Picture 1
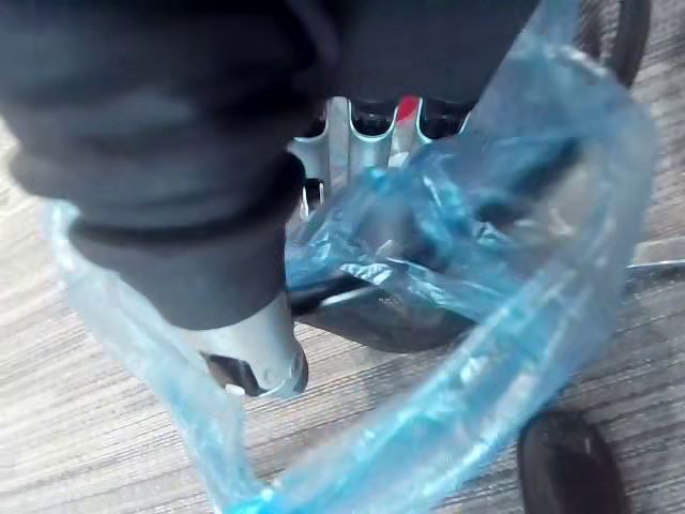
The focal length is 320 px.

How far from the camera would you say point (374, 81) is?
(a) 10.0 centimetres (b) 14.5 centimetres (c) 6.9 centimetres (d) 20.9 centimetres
(c)
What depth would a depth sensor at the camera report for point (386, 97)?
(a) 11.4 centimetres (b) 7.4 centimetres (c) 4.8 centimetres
(b)
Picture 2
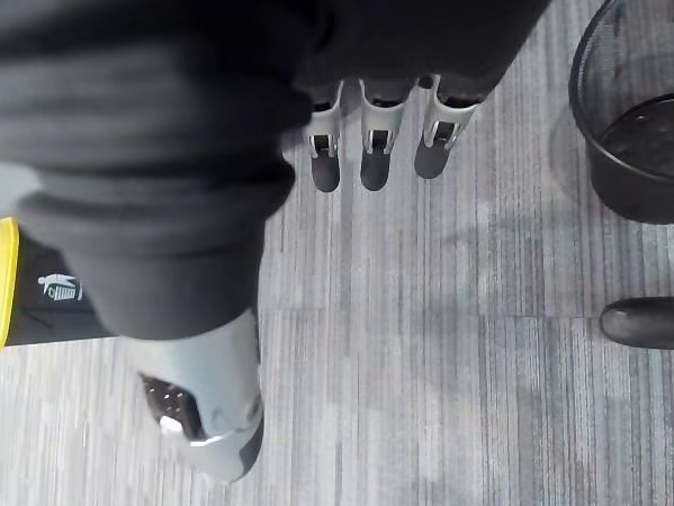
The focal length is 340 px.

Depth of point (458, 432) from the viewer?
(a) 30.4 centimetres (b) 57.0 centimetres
(b)
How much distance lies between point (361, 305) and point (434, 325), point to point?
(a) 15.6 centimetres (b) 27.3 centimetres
(a)
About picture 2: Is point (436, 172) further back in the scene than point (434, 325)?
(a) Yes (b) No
(b)
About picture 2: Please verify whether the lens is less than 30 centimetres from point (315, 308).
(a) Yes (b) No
(b)
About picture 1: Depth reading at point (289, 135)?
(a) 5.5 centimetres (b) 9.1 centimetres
(a)
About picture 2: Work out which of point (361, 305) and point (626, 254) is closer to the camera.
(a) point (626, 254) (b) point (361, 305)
(a)
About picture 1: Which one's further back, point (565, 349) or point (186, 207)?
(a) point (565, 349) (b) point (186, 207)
(a)
